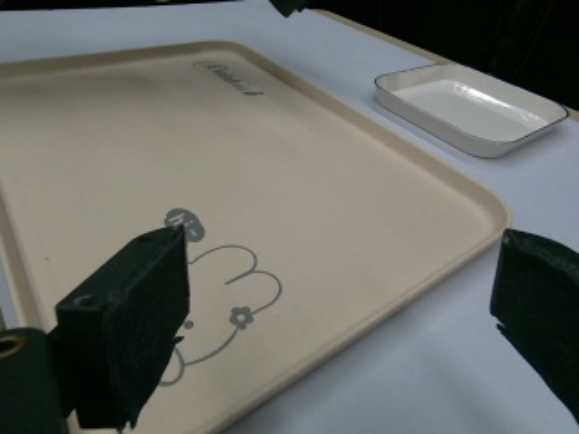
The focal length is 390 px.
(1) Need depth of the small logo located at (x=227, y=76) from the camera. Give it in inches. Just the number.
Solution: 15.6
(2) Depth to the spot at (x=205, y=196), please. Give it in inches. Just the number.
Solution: 10.0
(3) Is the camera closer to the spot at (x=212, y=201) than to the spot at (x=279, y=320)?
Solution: No
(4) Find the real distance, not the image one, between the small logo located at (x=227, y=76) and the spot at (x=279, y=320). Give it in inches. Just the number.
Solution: 11.4
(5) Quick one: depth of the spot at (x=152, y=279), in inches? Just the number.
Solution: 3.0
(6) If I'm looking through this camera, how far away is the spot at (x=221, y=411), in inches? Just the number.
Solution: 6.0
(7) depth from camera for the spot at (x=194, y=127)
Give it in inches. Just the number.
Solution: 12.5
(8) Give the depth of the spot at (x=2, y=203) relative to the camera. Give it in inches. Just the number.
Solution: 9.2
